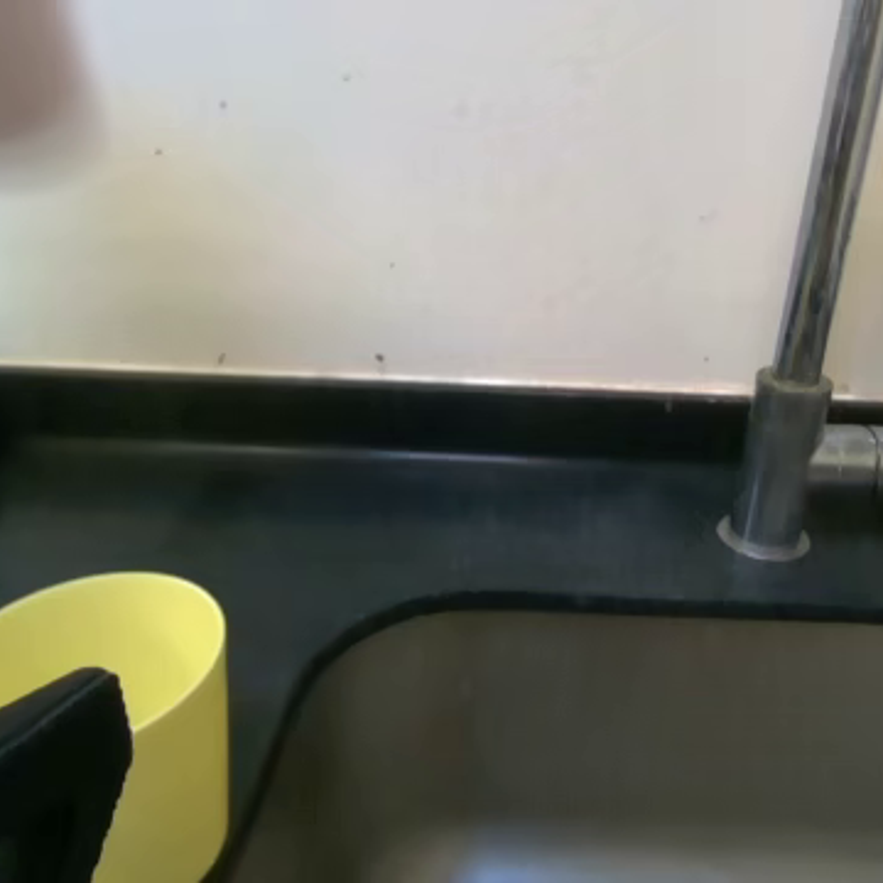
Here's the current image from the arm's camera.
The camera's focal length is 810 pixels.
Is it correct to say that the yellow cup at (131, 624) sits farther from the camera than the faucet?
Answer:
No.
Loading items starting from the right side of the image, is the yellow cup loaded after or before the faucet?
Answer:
After.
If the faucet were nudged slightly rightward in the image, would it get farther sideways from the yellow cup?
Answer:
Yes.
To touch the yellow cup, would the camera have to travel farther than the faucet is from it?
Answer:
No.
